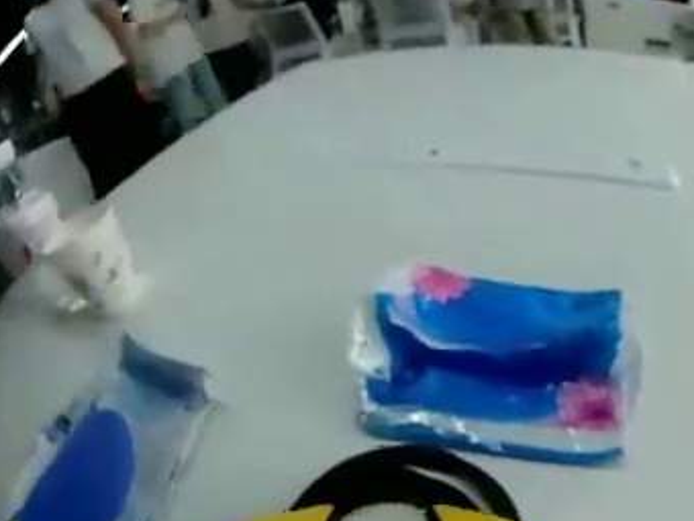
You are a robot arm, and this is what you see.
front-most of the point at (339,260), the point at (437,123): point at (339,260)
the point at (101,401) distance from lens (centimeters): 24
nearer to lens (the point at (460,379) / the point at (105,235)): point at (460,379)
direct distance the point at (399,419)–the point at (437,123) (centimeters): 38
